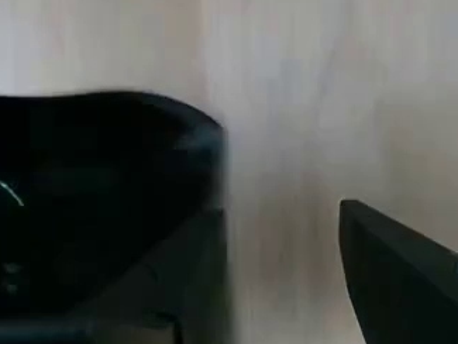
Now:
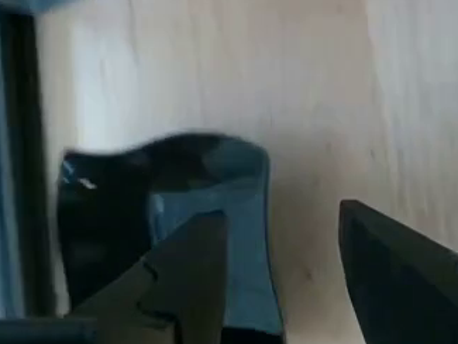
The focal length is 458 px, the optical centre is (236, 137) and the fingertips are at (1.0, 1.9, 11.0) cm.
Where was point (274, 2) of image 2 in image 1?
out of view
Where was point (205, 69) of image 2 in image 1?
[23, 33]
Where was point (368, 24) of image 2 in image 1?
[200, 0]
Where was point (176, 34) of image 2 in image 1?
out of view
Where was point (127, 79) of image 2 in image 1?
out of view
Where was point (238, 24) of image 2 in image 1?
out of view
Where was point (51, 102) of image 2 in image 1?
out of view
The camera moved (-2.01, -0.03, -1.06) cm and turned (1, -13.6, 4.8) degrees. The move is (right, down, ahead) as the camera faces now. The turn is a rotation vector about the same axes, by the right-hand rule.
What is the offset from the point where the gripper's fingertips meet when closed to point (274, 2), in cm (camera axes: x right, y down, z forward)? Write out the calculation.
Same point in image 1: out of view, so can't triangulate
Depth ≈ 13.6 cm
Right of the camera = (x - centre x) * depth / focal length = (274 - 236) * 13.6 / 458 = 1.1 cm
Down from the camera = (y - centre y) * depth / focal length = (2 - 137) * 13.6 / 458 = -4.0 cm
From the fingertips = (right, down, depth) - fingertips = (1.1, -4.0, 13.6) - (1.0, 1.9, 11.0) = (0.1, -5.9, 2.6) cm
Between the fingers? no
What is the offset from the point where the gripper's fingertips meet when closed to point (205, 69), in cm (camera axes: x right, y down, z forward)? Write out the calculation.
Same point in image 1: (23, 33)
Lens distortion: small
Without the rotation = (23, 33) rotated by (-1, 13.6, -4.8) degrees = (138, 61)
Shift in x = 138 - 205 = -67 px
Pixels from centre = 138 - 236 = -98 px
Depth = (focal length * move right - pixels from centre * move ahead) / shift = (458 * (-2.01) - (-98) * (-1.06)) / (-67) = (-920.58 - 103.88) / (-67) = -1024.46 / (-67) = 15.3 cm
Right of the camera = (x - centre x) * depth / focal length = (205 - 236) * 15.3 / 458 = -1.0 cm
Down from the camera = (y - centre y) * depth / focal length = (69 - 137) * 15.3 / 458 = -2.3 cm
From the fingertips = (right, down, depth) - fingertips = (-1.0, -2.3, 15.3) - (1.0, 1.9, 11.0) = (-2.0, -4.2, 4.3) cm
Between the fingers? no
